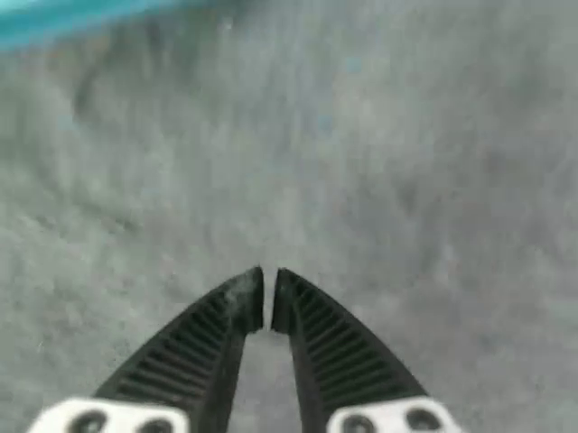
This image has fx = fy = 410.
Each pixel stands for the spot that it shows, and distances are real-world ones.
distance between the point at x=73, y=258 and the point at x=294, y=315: 131 millimeters
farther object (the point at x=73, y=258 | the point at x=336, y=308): the point at x=73, y=258
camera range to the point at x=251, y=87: 197 millimeters
